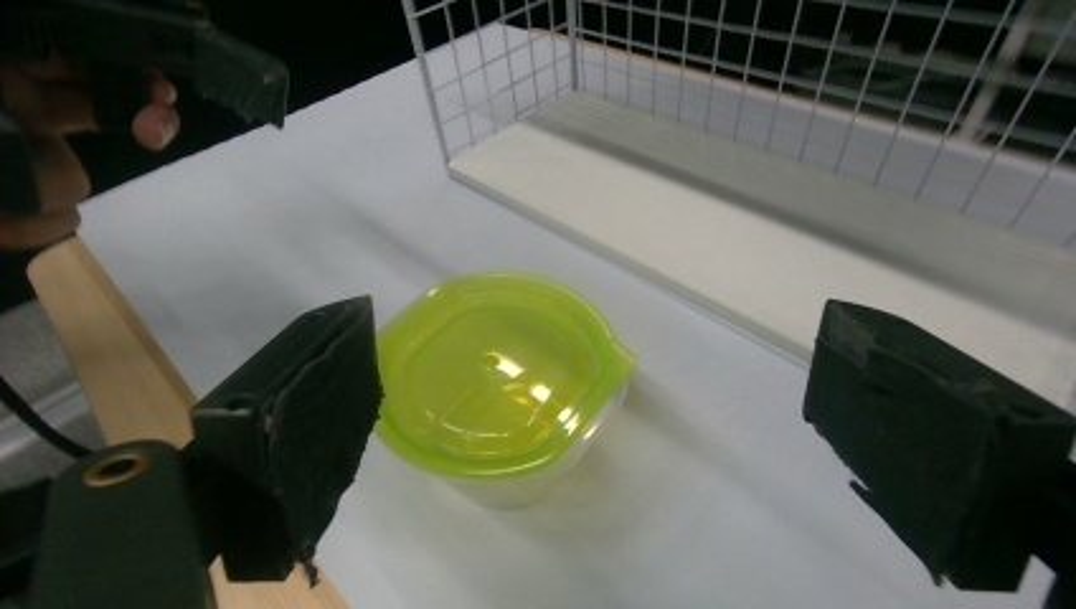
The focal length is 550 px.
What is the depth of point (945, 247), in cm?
31.5
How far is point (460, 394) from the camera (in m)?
0.23
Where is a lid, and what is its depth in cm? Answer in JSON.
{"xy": [506, 361], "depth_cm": 24.0}
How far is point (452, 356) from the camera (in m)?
0.25
